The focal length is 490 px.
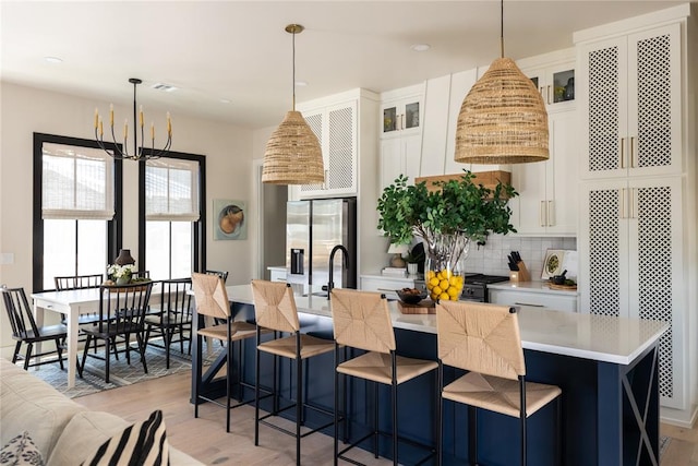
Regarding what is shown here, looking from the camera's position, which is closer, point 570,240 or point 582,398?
point 582,398

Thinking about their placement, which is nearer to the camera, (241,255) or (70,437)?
(70,437)

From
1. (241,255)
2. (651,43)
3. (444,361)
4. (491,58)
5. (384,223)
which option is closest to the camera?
(444,361)

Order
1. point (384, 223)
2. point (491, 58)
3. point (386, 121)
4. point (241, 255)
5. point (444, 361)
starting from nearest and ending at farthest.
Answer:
point (444, 361)
point (384, 223)
point (491, 58)
point (386, 121)
point (241, 255)

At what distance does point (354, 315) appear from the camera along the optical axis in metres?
2.50

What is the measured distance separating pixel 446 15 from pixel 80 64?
10.6 ft

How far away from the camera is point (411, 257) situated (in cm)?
527

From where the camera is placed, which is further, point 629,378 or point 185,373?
point 185,373

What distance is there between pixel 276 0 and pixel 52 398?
269 cm

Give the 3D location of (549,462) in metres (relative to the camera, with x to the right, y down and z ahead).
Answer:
(0.92, 1.06, 2.28)

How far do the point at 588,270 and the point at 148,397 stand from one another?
355 centimetres

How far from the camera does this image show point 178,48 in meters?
4.02

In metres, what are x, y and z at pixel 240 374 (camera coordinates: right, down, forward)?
(-0.83, 1.08, 3.78)

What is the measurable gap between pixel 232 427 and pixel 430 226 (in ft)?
6.38

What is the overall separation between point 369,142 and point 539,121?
3.17 metres

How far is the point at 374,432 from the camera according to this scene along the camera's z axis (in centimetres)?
283

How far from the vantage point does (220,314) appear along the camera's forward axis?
3.32m

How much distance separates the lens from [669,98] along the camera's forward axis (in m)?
3.38

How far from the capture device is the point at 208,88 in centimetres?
518

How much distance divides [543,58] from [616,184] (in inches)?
52.9

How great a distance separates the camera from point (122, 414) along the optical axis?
3592 mm

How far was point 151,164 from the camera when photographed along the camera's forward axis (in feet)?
19.9

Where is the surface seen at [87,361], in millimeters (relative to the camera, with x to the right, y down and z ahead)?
(-2645, 1303, 5008)
